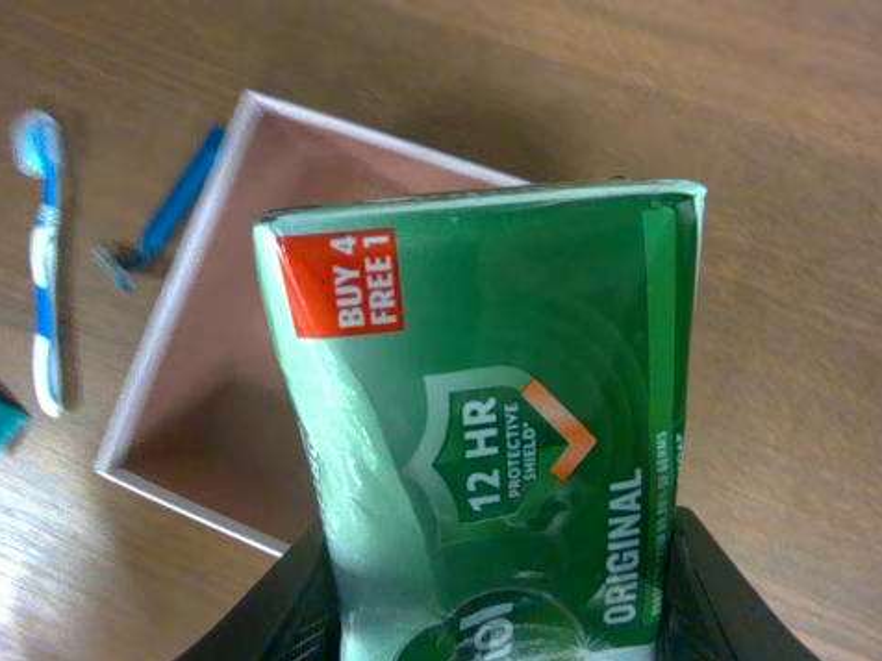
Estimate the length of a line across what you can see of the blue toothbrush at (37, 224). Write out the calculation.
Real size ≈ 18.4 cm
Opposite edges: (37, 112), (37, 399)
Size in pixels = 399 - 112 = 287 px
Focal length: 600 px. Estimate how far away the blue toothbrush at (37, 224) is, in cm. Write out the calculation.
Depth = focal length × real size / size in pixels = 600 × 18.4 / 287 = 38.5 cm
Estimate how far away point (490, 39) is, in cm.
37.1
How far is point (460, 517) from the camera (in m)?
0.075
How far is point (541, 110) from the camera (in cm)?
36.3
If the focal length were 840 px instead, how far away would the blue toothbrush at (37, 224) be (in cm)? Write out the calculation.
Depth = focal length × real size / size in pixels = 840 × 18.4 / 287 = 53.9 cm
